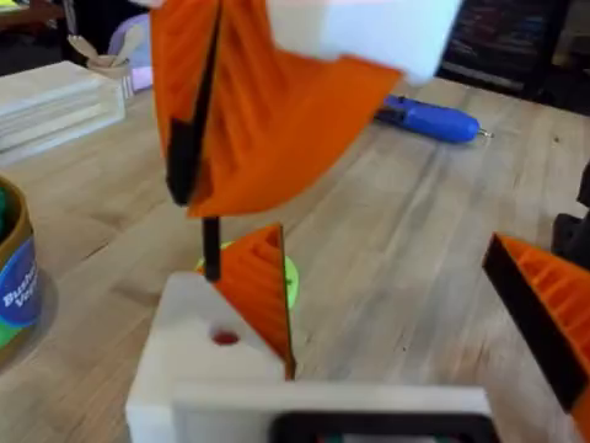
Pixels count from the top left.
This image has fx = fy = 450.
viewer distance to the white slatted block at pixel x=27, y=105 (cm):
51.4
the spot at x=76, y=287 depth (cm):
37.0
the spot at x=234, y=180 depth (cm):
9.4
